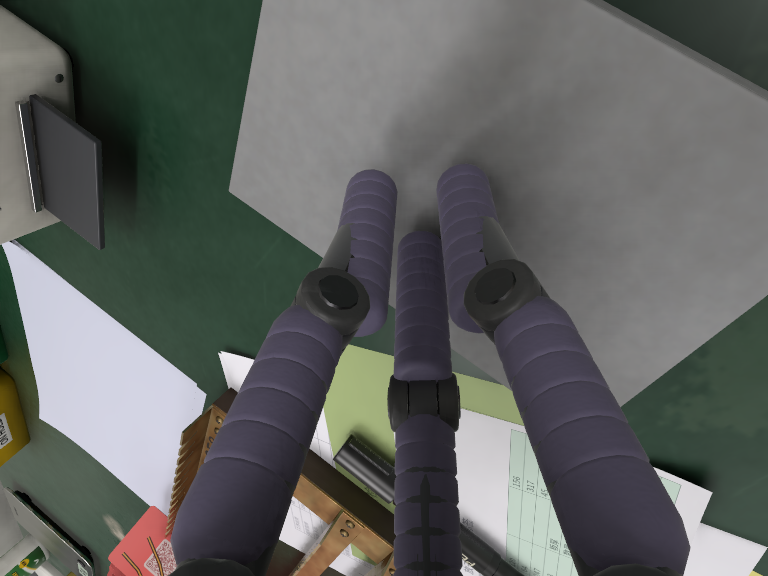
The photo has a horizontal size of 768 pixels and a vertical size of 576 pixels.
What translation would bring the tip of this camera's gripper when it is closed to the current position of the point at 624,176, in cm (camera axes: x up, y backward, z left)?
(1.2, 1.5, -4.7)

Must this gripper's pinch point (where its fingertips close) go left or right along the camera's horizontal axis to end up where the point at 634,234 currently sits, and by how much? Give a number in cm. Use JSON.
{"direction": "right", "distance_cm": 5.2}

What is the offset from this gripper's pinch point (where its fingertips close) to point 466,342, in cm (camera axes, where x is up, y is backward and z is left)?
(-3.3, -3.2, -1.8)

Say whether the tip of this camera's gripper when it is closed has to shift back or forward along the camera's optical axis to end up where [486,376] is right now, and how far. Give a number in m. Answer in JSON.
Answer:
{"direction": "forward", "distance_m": 0.098}

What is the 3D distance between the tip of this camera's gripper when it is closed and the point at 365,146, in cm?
3.4

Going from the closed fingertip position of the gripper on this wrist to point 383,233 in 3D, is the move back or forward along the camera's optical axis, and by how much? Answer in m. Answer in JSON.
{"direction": "back", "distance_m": 0.018}

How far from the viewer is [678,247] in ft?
0.380

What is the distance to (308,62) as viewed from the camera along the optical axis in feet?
0.455

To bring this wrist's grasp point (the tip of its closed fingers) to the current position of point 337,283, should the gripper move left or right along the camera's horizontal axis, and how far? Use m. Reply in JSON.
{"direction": "left", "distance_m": 0.018}

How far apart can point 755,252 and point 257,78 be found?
141 millimetres

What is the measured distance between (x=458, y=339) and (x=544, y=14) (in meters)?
0.096

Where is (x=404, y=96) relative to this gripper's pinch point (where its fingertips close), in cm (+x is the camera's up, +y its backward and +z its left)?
(3.7, -0.1, 0.4)

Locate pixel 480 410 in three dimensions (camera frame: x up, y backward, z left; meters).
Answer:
(-0.060, -0.238, -0.047)

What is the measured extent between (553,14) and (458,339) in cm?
9.6

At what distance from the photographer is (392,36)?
0.124 metres

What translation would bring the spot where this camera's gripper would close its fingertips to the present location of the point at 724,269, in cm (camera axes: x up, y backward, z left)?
(-1.0, 1.5, -7.0)

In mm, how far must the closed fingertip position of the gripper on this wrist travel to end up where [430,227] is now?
18

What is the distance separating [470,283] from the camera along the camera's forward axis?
3.65 inches

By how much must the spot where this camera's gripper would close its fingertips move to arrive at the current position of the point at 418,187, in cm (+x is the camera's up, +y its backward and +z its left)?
(1.5, -1.2, -0.1)

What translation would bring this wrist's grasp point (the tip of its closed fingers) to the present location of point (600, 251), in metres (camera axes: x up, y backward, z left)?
(-0.005, 0.004, -0.047)
